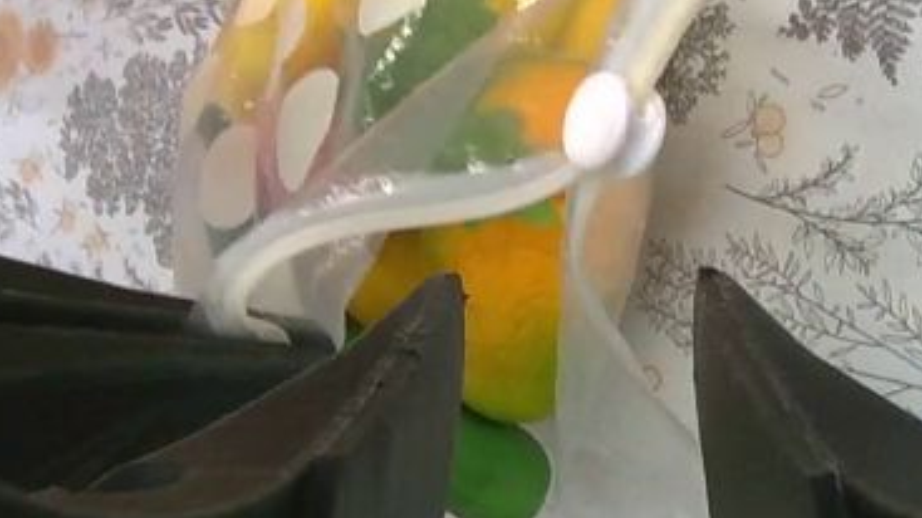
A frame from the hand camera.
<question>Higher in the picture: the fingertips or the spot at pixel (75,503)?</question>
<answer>The fingertips.</answer>
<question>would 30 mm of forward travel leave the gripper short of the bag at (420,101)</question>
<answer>Yes.</answer>
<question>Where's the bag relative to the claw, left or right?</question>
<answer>Left.</answer>
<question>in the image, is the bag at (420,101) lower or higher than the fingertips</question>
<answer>Higher.</answer>
